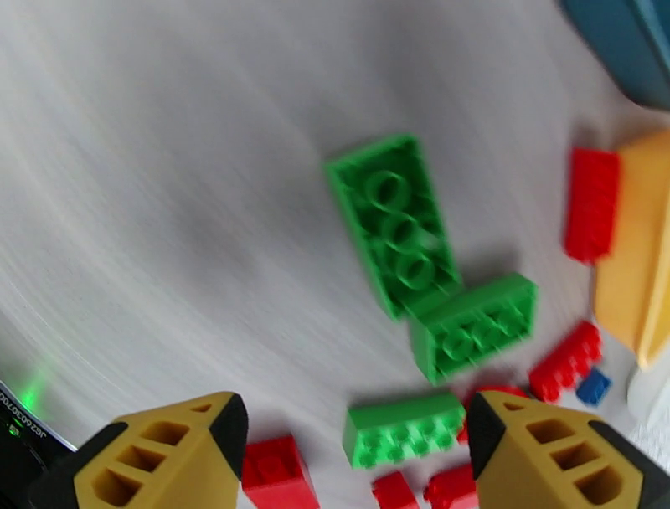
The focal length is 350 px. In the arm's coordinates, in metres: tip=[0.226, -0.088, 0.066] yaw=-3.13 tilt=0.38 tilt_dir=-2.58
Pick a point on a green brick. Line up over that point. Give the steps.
Green brick: pixel (482, 321)
Where the gripper would land: (304, 320)
Gap right in the picture ≈ 0.078 m
Gap up in the picture ≈ -0.004 m
Picture right, in the arm's axes = (cos(yaw), sin(yaw)) = (cos(-3.13), sin(-3.13)) = (-1.000, -0.012)
Picture up, in the arm's axes = (-sin(yaw), cos(yaw)) = (0.012, -1.000)
Move = gap right × picture right + gap up × picture up = 0.078 × (-1.000, -0.012) + (-0.004) × (0.012, -1.000) = (-0.078, 0.003) m
New position = tip + move = (0.226, -0.088) + (-0.078, 0.003) = (0.148, -0.085) m
Distance to move = √((-0.078)² + 0.003²) = 0.078 m
Lined up before moving (within 0.02 m)? 0.078 ≥ 0.02, so no
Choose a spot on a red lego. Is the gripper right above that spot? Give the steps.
Red lego: pixel (570, 361)
Where the gripper would land: (304, 320)
Gap right in the picture ≈ 0.175 m
Gap up in the picture ≈ -0.060 m
Picture right, in the arm's axes = (cos(yaw), sin(yaw)) = (cos(-3.13), sin(-3.13)) = (-1.000, -0.012)
Picture up, in the arm's axes = (-sin(yaw), cos(yaw)) = (0.012, -1.000)
Move = gap right × picture right + gap up × picture up = 0.175 × (-1.000, -0.012) + (-0.060) × (0.012, -1.000) = (-0.176, 0.058) m
New position = tip + move = (0.226, -0.088) + (-0.176, 0.058) = (0.050, -0.030) m
Distance to move = √((-0.176)² + 0.058²) = 0.185 m
Lined up (within 0.02 m)? 0.185 ≥ 0.02, so no
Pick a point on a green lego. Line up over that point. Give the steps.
Green lego: pixel (396, 432)
Where the gripper would land: (304, 320)
Gap right in the picture ≈ 0.038 m
Gap up in the picture ≈ -0.063 m
Picture right, in the arm's axes = (cos(yaw), sin(yaw)) = (cos(-3.13), sin(-3.13)) = (-1.000, -0.012)
Picture up, in the arm's axes = (-sin(yaw), cos(yaw)) = (0.012, -1.000)
Move = gap right × picture right + gap up × picture up = 0.038 × (-1.000, -0.012) + (-0.063) × (0.012, -1.000) = (-0.039, 0.063) m
New position = tip + move = (0.226, -0.088) + (-0.039, 0.063) = (0.187, -0.025) m
Distance to move = √((-0.039)² + 0.063²) = 0.074 m
Lined up before moving (within 0.02 m)? 0.074 ≥ 0.02, so no
